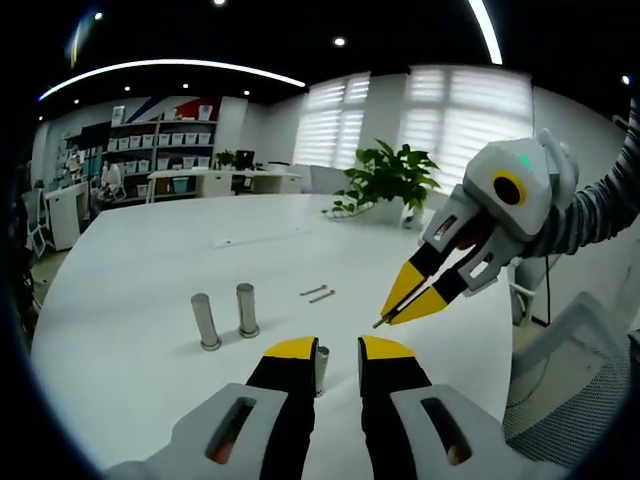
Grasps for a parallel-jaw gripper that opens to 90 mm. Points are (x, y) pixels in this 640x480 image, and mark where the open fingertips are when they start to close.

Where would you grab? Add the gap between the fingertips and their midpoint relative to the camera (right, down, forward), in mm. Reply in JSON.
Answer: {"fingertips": [[180, 323], [230, 317]], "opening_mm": 58, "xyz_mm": [-135, 79, 181]}

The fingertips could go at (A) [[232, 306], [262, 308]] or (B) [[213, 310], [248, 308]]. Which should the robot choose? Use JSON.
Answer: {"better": "A", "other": "finger_hits_object"}

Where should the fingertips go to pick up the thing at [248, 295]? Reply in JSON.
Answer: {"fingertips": [[228, 311], [264, 309]]}

